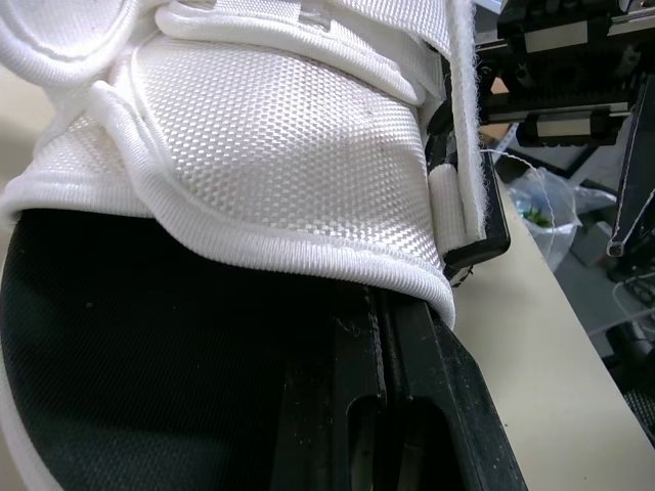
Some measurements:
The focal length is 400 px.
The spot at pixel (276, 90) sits 7.8cm from the camera.
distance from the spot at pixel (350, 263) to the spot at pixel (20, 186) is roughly 6.1cm
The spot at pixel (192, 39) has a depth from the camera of 8.8cm.
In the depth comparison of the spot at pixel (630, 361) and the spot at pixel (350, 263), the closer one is the spot at pixel (350, 263).
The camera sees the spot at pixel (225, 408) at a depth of 7.7cm.
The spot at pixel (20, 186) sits 7.2cm from the camera.
